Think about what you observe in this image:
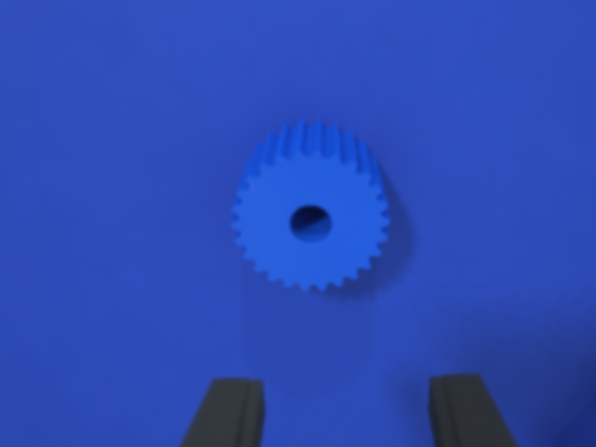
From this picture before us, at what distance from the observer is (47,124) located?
0.130 metres

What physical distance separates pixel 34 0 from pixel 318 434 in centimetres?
12.2

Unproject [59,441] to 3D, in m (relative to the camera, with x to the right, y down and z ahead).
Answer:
(-0.062, 0.056, 0.170)

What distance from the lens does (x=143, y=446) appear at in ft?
0.558

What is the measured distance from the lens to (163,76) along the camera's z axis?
12.4 cm

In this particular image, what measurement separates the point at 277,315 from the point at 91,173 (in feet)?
0.173

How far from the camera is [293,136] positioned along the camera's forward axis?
0.124 meters

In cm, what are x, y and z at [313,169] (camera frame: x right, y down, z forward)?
(0.3, -1.0, 11.3)

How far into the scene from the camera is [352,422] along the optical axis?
164mm

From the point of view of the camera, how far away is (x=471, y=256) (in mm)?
140

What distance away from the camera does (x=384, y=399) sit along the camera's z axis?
160 mm

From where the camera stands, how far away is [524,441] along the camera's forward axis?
16.5cm

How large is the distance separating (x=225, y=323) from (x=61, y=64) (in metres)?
0.068

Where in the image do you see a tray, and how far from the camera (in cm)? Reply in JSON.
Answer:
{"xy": [389, 17], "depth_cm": 11.7}

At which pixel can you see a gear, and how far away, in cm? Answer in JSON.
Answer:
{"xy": [310, 230], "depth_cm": 12.4}
